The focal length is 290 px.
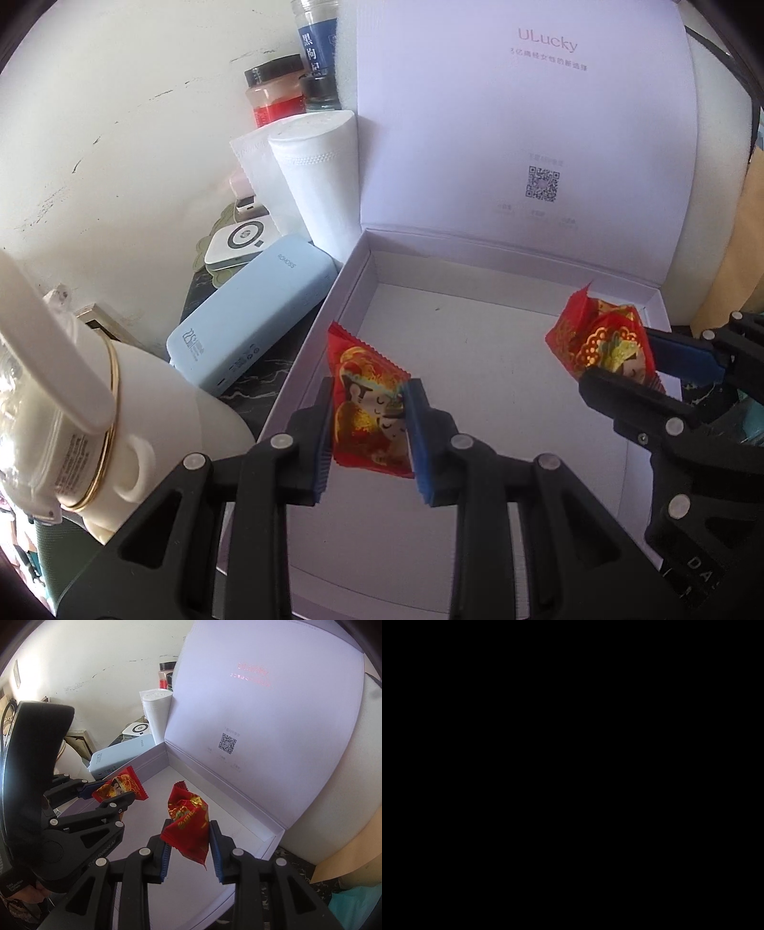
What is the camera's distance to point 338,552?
0.123 m

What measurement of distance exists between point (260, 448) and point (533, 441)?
155 mm

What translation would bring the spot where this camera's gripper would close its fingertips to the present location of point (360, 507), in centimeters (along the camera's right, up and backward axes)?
(-0.6, -8.0, -0.9)

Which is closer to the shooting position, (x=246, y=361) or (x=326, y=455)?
(x=326, y=455)

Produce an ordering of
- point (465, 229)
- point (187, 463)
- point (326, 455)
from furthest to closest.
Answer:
point (465, 229)
point (326, 455)
point (187, 463)

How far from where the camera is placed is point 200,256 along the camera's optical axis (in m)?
0.296

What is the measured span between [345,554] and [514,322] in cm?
19.0

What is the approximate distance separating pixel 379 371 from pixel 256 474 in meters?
0.069

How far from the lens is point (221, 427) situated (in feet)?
0.419

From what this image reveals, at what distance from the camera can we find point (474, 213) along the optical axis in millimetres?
160

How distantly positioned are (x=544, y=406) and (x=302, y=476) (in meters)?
0.158

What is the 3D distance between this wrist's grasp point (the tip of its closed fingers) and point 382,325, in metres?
0.082

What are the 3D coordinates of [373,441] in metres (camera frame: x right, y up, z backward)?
(0.000, -0.051, -0.103)

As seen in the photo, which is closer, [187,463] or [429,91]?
[187,463]

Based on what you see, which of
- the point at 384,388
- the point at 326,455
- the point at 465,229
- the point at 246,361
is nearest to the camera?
the point at 326,455

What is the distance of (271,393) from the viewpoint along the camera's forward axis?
0.638ft

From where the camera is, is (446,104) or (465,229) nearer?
(446,104)

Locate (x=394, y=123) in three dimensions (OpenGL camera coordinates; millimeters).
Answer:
(13, 107, -146)

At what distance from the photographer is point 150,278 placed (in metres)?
0.433

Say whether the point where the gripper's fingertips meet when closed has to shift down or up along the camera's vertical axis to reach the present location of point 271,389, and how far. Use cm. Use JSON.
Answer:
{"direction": "down", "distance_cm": 2.5}

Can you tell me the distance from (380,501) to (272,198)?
236mm

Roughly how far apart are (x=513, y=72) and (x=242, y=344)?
23.9 cm

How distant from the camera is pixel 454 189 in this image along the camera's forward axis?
157 mm

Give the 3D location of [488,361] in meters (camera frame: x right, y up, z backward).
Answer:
(0.077, -0.037, -0.181)

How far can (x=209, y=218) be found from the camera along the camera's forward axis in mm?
368

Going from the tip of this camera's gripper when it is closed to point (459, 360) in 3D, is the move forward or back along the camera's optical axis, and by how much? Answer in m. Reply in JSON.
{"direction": "forward", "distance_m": 0.055}

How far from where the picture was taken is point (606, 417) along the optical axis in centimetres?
14.0
